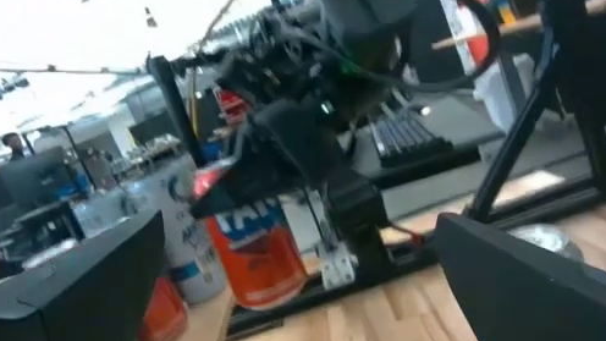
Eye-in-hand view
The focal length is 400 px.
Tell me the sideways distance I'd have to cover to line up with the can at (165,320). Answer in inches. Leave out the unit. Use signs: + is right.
-4

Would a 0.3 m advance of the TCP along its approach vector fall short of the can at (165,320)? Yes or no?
no

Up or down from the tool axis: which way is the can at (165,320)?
down

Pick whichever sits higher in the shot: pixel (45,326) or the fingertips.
the fingertips

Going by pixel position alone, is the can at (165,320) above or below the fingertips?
below

